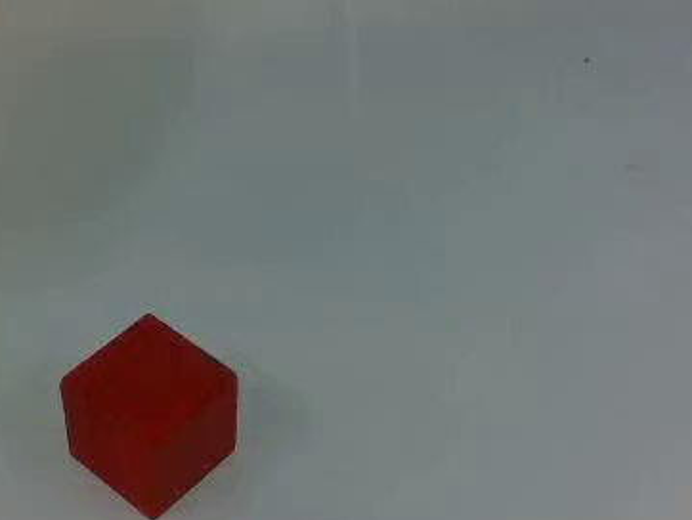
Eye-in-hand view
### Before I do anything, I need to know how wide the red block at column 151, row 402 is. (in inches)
About 2.6 in.

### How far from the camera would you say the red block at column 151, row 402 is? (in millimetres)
About 438 mm.

